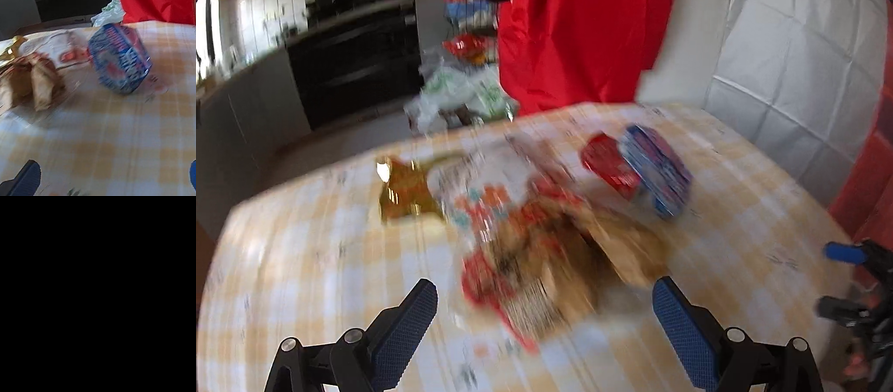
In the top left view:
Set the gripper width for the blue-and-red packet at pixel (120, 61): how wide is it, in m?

0.088 m

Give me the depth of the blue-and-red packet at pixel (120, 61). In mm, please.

292 mm

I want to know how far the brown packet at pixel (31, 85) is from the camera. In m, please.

0.278 m

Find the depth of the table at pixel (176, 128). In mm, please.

247 mm

